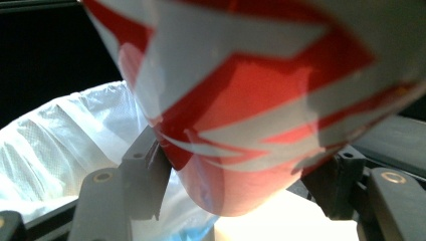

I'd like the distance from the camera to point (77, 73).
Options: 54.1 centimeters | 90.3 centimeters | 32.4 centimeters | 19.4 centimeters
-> 90.3 centimeters
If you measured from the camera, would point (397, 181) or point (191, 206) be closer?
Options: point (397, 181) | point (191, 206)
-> point (397, 181)
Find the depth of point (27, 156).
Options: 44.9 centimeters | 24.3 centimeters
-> 24.3 centimeters
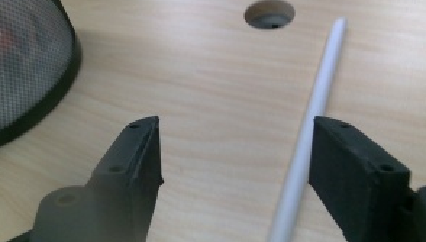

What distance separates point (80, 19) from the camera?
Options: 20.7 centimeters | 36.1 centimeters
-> 36.1 centimeters
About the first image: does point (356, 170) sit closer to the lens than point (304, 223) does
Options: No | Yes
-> Yes
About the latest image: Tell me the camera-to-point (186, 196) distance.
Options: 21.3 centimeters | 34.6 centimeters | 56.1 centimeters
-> 21.3 centimeters
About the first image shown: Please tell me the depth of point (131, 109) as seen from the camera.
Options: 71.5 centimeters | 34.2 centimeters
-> 34.2 centimeters
